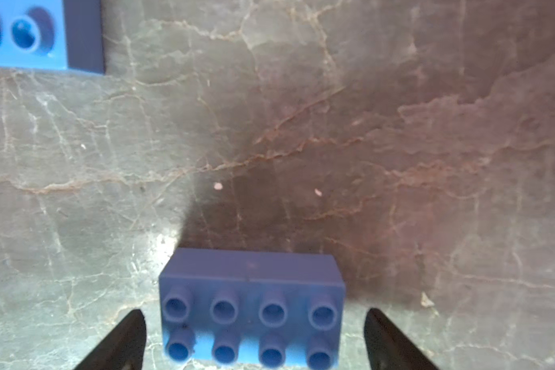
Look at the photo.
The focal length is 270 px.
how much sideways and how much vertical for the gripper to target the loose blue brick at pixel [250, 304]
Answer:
left 0.2 centimeters, up 1.1 centimeters
